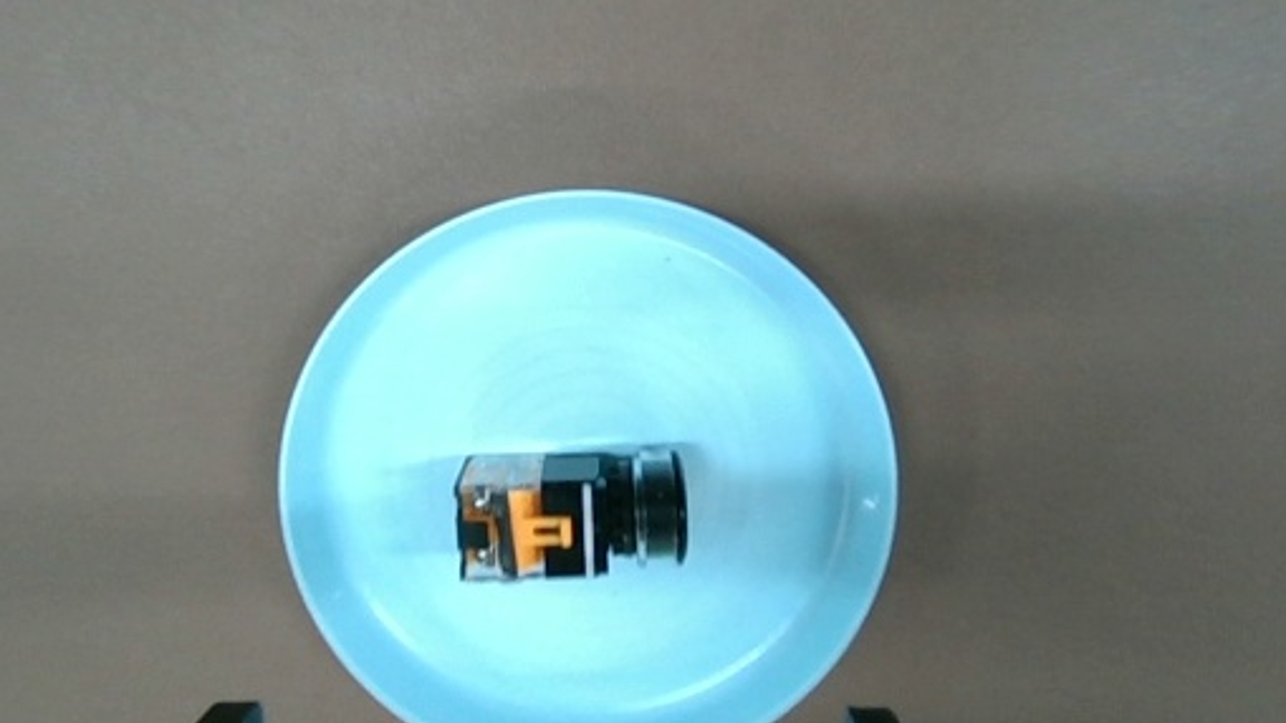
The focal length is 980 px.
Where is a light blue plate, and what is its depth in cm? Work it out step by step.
Location: (552, 322)
Edges: (281, 485), (895, 485)
Size in pixels = 895 - 281 = 614 px
Actual size ~ 18.5 cm
Distance = focal length * actual size / size in pixels = 980 * 18.5 / 614 = 29.5 cm
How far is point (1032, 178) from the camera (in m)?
0.292
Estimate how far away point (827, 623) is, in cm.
30.9
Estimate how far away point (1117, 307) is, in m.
0.301
